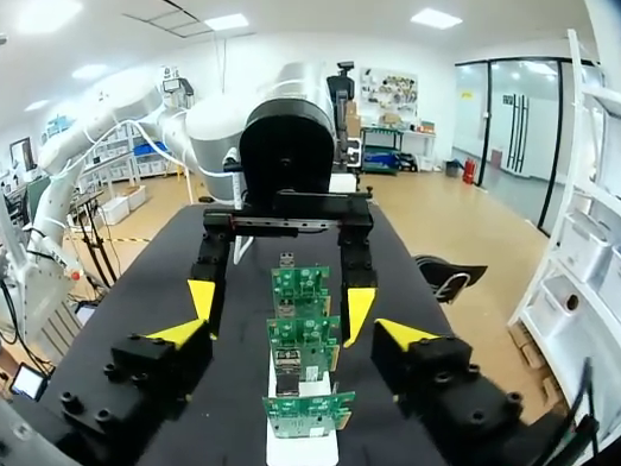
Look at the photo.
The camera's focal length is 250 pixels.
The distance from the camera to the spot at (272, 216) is 0.2 metres.
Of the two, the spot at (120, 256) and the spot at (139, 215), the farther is the spot at (139, 215).
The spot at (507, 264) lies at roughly 1.7 metres from the camera.
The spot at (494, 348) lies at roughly 1.0 metres from the camera.
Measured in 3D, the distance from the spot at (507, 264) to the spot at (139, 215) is 4.0 metres.
